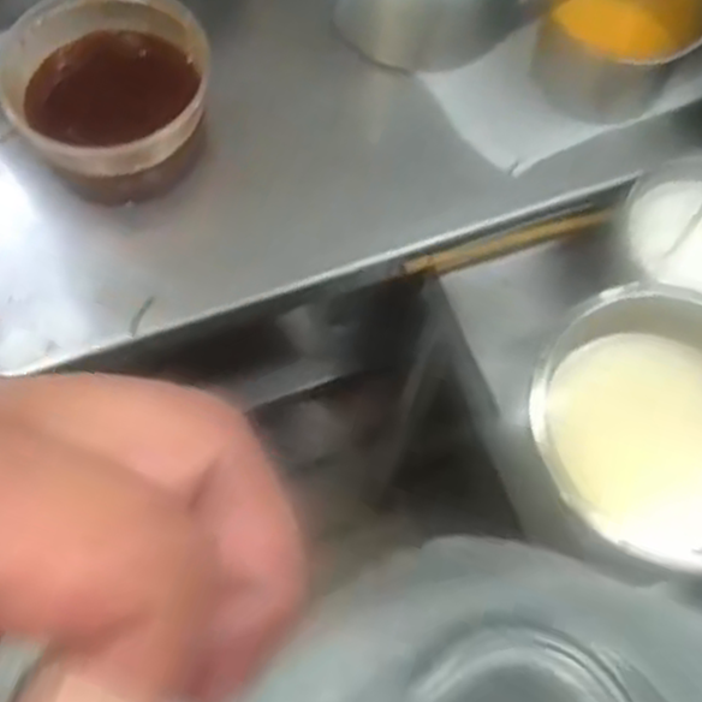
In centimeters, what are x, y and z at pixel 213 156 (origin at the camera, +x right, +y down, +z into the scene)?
(-10.7, -15.1, 68.7)

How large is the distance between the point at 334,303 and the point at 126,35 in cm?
39.8

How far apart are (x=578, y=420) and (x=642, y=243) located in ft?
0.435

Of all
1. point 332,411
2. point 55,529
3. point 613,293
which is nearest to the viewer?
point 55,529

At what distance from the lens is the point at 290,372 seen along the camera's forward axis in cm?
100.0

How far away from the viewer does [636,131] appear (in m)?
0.700

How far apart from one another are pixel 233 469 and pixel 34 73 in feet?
1.898

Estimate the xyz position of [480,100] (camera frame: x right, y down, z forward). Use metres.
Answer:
(0.101, -0.197, 0.702)

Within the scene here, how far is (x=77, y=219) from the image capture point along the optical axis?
66.2cm

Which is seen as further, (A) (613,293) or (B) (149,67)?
(B) (149,67)

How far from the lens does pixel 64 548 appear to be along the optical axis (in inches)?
4.12

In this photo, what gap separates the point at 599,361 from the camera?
62.7 centimetres

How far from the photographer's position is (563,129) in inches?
27.43

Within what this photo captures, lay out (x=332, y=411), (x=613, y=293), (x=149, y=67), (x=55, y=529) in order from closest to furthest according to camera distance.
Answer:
(x=55, y=529), (x=613, y=293), (x=149, y=67), (x=332, y=411)

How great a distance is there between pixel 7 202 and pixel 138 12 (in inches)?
6.89

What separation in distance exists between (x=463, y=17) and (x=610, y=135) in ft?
0.476

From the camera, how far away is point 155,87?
675mm

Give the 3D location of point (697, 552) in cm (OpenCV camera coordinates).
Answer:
(22.5, 12.9, 62.5)

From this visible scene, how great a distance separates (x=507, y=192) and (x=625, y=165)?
10.3cm

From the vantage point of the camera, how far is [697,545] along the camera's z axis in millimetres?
626

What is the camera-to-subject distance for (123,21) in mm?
651

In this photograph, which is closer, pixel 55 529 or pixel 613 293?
pixel 55 529
